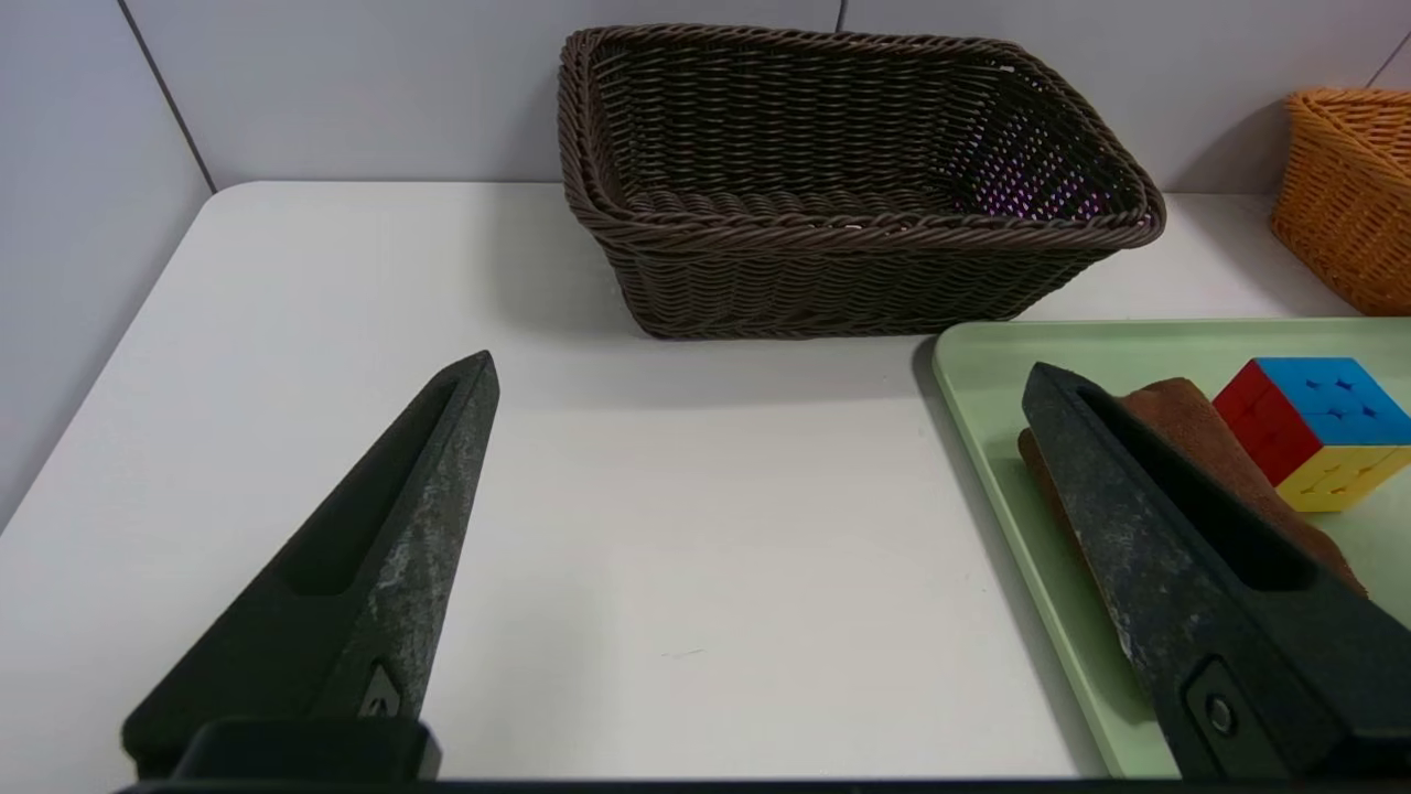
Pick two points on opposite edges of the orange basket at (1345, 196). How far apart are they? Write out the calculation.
Real size ≈ 14.7 cm
Edges: (1341, 89), (1341, 294)
Size in the image = 294 - 89 = 205 px
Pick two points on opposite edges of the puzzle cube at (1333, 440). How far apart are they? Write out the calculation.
Real size ≈ 7.7 cm
Edges: (1269, 357), (1371, 490)
Size in the image = √((1371 - 1269)² + (490 - 357)²) = 168 px
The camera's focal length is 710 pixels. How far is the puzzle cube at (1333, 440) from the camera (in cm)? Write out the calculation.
Distance = focal length · real size / size in the image = 710 · 7.7 / 168 = 32.5 cm
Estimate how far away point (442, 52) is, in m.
0.42
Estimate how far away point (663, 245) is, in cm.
30.5
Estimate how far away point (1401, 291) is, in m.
0.45
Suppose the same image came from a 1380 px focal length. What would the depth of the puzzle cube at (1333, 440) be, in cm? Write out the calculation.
Distance = focal length · real size / size in the image = 1380 · 7.7 / 168 = 63.2 cm
